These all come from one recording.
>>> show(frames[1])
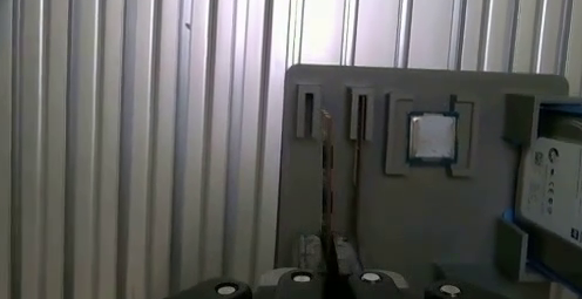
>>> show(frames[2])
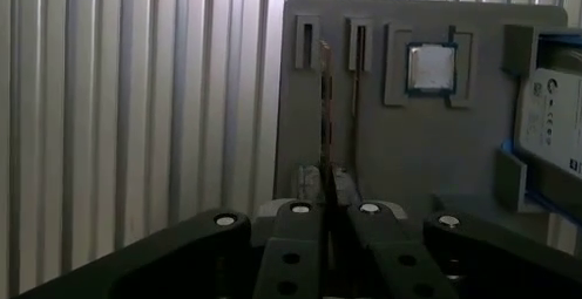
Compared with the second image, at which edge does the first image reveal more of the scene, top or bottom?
top
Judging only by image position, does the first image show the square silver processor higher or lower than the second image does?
lower
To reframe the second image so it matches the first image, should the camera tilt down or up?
up
